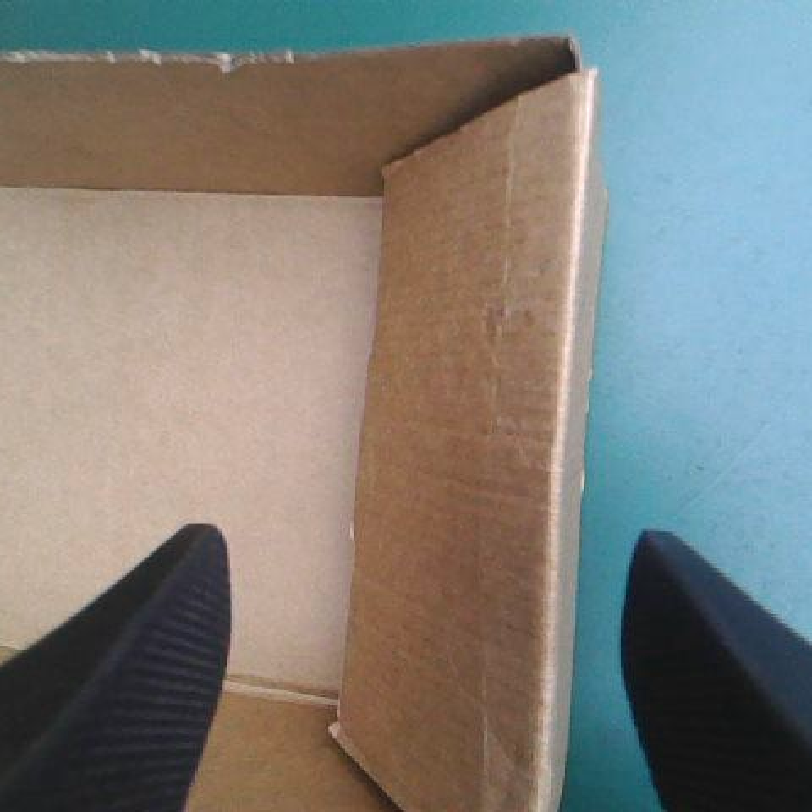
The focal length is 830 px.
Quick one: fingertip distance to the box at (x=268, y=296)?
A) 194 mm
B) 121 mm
A
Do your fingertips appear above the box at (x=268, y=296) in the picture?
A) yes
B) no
B
